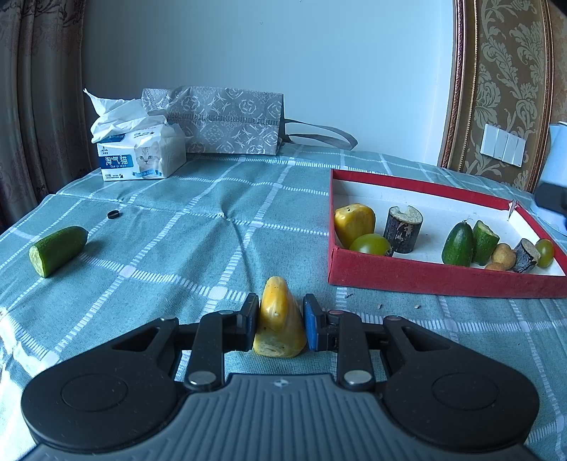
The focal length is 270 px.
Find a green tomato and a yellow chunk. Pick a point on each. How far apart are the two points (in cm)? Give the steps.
Green tomato: at (370, 244), depth ≈ 19.2 cm
Yellow chunk: at (354, 221), depth ≈ 21.9 cm
Gap in the image plane ≈ 1.9 cm
Depth gap = 21.9 - 19.2 = 2.7 cm
Straight-line distance = √(gap in the image plane² + depth gap²) = √(1.9² + 2.7²) = 3.3 cm
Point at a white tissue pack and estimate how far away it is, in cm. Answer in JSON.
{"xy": [141, 154], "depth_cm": 34.8}
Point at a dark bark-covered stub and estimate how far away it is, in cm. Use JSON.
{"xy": [403, 229], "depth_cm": 22.3}
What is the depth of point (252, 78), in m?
0.666
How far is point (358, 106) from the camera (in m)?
0.653
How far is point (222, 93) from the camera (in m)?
0.424
